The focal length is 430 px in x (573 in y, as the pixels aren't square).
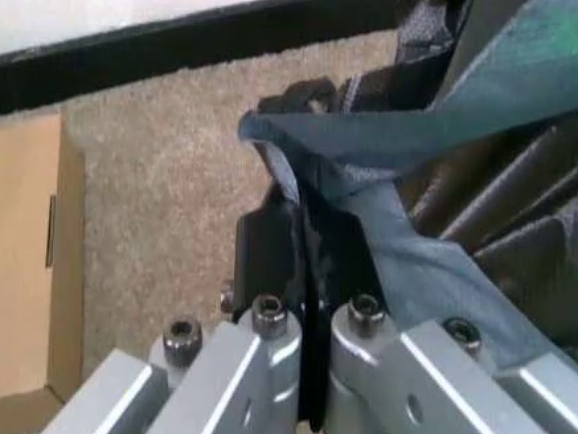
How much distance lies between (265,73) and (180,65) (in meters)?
0.096

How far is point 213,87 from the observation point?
463 millimetres

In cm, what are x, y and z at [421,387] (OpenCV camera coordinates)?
(2.3, 2.2, 7.6)

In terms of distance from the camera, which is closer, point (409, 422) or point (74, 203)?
point (409, 422)

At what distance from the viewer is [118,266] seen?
0.363m

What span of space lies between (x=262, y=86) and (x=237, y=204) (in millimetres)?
121

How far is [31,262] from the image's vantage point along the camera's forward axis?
308mm

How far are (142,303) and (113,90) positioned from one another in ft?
0.686

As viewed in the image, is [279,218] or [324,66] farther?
[324,66]

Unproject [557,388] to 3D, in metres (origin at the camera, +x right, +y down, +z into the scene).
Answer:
(0.044, 0.021, 0.075)

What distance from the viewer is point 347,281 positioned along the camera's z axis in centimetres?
10.3

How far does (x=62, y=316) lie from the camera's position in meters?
0.305

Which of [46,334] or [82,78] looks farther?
[82,78]

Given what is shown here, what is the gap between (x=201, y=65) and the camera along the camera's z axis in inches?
18.76

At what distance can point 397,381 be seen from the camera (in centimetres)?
8.2

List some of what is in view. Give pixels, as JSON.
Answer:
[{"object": "garbage bag", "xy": [519, 144]}]

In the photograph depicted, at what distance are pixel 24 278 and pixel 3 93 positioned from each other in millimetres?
226

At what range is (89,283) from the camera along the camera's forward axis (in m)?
0.355
